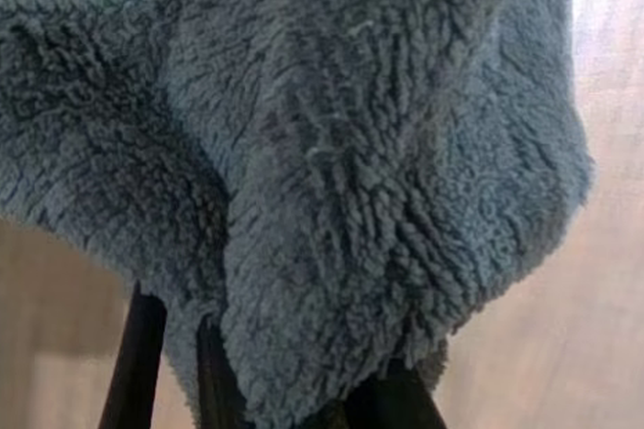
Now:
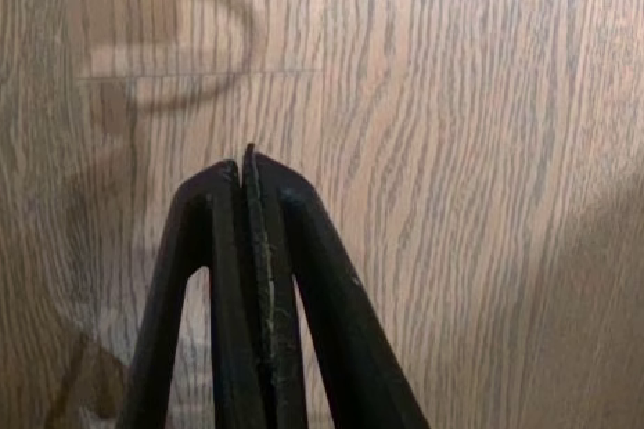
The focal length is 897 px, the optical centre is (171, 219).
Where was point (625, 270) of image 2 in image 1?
out of view
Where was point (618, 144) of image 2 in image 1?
out of view
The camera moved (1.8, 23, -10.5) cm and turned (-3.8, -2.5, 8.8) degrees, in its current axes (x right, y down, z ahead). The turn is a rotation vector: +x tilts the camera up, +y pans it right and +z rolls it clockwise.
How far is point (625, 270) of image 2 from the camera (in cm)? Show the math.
Same point in image 1: out of view, so can't triangulate
Estimated depth ≈ 50.9 cm
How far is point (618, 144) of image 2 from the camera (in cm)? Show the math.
Same point in image 1: out of view, so can't triangulate
Estimated depth ≈ 47.6 cm
